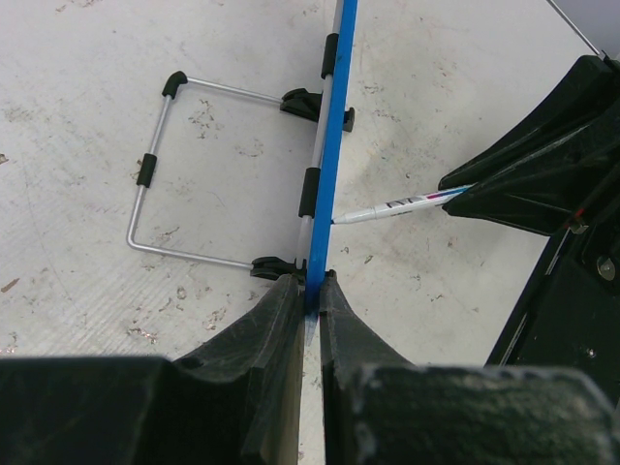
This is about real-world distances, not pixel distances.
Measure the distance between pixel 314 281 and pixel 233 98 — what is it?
293mm

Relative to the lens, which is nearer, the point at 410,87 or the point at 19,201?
the point at 19,201

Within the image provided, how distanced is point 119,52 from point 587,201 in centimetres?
37.8

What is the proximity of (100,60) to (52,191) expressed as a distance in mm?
120

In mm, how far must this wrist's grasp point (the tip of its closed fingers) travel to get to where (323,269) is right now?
15

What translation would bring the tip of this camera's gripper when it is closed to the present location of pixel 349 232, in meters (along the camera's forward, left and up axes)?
(0.237, -0.037, 0.019)

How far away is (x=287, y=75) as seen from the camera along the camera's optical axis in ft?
1.347

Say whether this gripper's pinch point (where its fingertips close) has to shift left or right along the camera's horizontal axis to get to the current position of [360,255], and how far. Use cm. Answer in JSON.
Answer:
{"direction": "right", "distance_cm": 4.7}

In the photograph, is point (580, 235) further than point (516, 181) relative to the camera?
Yes

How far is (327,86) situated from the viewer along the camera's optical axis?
0.525 feet

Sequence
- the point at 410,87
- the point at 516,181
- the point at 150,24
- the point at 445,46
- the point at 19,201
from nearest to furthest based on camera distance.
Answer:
the point at 516,181 → the point at 19,201 → the point at 150,24 → the point at 410,87 → the point at 445,46

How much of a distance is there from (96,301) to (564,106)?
1.121 ft

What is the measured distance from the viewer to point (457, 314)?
0.403 m

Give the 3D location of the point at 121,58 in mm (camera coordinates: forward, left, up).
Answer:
(359, 159, 147)

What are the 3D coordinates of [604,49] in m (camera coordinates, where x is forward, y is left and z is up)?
(0.648, -0.470, 0.291)

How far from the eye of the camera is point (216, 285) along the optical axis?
1.099ft

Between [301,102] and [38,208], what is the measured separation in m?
0.235

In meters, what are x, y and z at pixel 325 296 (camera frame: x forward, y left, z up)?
(0.119, -0.004, -0.018)

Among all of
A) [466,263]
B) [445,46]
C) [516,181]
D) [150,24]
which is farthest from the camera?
[445,46]

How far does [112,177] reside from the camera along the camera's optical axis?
331 millimetres

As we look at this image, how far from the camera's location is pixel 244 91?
387 millimetres

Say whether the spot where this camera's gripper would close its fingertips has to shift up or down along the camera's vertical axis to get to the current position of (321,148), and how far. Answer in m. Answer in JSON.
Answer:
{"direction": "up", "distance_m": 0.049}

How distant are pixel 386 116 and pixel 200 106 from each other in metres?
0.188

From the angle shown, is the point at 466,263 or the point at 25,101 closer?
the point at 25,101

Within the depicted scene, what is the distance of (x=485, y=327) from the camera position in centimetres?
41.0

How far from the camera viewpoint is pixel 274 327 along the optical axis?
3.71 inches

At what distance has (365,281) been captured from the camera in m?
0.379
